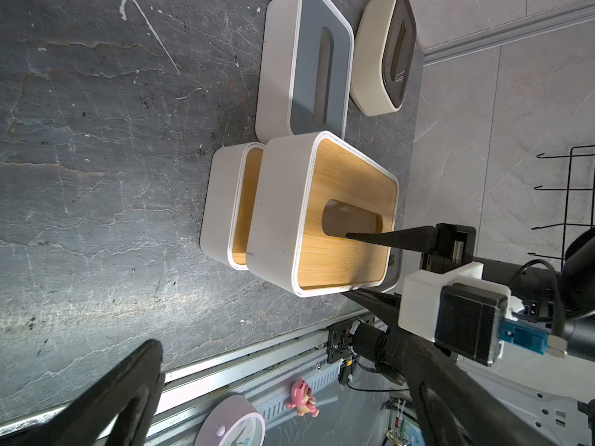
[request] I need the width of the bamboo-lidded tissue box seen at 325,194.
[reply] 121 mm.
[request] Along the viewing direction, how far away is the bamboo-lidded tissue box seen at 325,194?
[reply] 206 mm.
